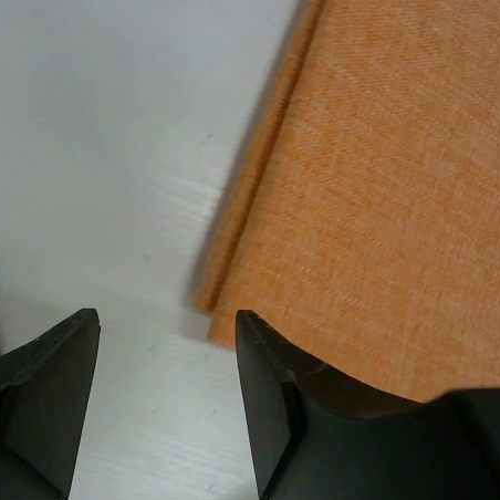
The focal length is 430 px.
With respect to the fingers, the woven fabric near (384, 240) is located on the right.
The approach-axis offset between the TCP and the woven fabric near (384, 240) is 2.9 inches.
